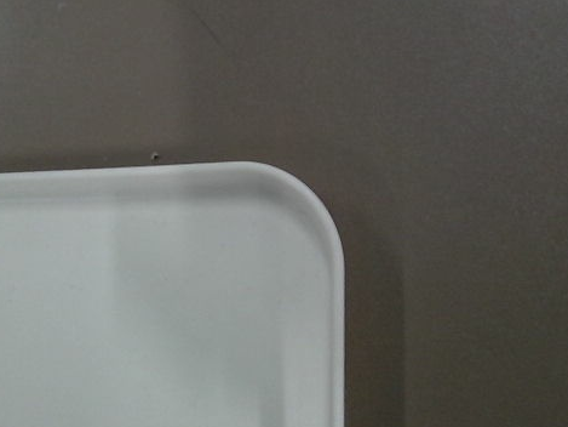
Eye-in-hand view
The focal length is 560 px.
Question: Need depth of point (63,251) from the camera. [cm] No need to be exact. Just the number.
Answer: 21

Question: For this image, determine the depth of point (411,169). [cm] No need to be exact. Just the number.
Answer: 18

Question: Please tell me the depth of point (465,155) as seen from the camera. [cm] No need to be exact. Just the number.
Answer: 18

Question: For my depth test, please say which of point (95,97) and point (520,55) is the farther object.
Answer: point (95,97)

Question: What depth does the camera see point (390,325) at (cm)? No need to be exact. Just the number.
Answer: 18

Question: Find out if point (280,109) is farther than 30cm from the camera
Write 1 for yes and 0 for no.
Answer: 0

